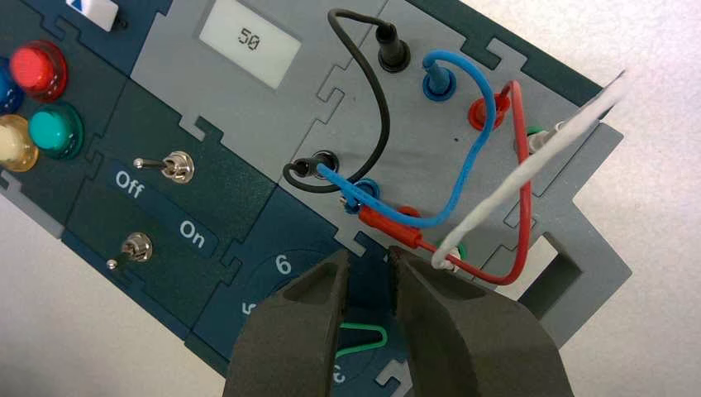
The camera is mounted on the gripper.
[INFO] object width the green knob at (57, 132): 2.9 centimetres
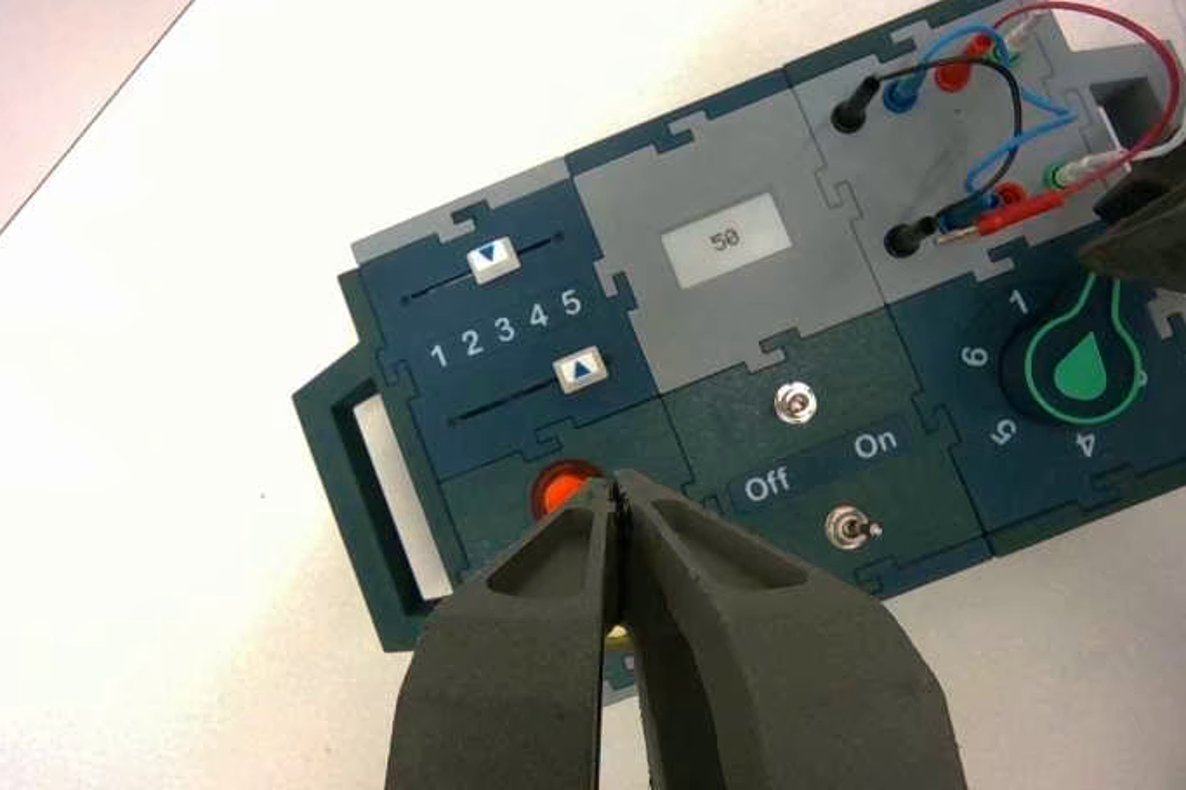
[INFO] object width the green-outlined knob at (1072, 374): 5.2 centimetres
